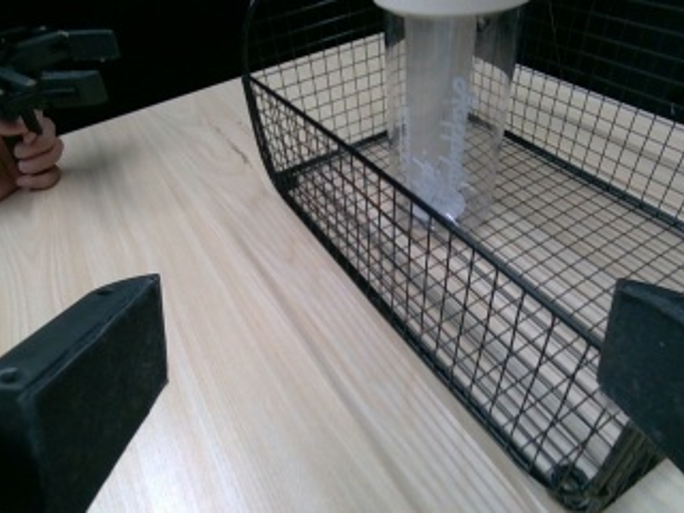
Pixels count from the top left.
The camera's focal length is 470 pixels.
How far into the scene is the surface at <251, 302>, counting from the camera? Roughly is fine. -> Roughly 31 cm from the viewpoint.
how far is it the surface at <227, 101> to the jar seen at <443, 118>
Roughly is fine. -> roughly 36 cm
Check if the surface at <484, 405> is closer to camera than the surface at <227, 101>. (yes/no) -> Yes.
